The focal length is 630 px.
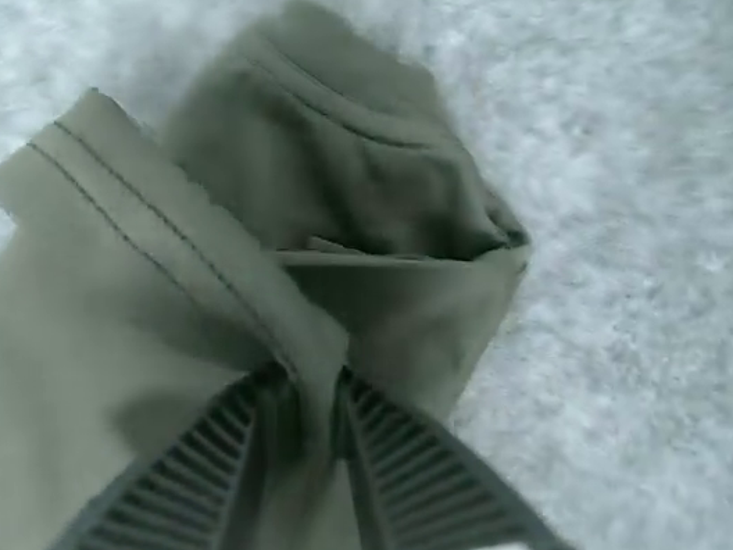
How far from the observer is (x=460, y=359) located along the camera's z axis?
0.549ft

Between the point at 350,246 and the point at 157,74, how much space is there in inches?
3.48

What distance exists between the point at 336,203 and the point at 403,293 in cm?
3.2

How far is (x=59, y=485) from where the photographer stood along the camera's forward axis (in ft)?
0.52

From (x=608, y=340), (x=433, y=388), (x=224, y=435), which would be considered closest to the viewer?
(x=224, y=435)

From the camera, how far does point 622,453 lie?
0.608 feet

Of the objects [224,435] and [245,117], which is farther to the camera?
[245,117]

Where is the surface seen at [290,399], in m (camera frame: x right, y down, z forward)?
(-0.015, 0.025, 0.124)

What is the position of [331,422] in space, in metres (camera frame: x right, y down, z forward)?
(-0.007, 0.030, 0.128)

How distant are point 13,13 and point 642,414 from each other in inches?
9.21

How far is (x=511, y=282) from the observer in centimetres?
16.8

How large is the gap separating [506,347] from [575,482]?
0.04 meters

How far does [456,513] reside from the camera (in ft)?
0.29

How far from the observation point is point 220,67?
171 mm

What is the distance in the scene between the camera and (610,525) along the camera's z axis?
0.605 ft

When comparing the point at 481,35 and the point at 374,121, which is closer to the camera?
the point at 374,121

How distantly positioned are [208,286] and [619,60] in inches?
5.44

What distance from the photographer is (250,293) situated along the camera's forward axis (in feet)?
0.45

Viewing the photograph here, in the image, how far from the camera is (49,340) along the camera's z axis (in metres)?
0.16

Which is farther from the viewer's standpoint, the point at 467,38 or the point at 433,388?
the point at 467,38

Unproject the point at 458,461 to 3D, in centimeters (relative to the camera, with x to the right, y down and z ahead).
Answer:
(1.4, 2.9, 9.9)

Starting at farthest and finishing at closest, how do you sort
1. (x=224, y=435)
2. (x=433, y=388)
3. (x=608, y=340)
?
(x=608, y=340) → (x=433, y=388) → (x=224, y=435)

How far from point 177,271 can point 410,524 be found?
8.2 centimetres
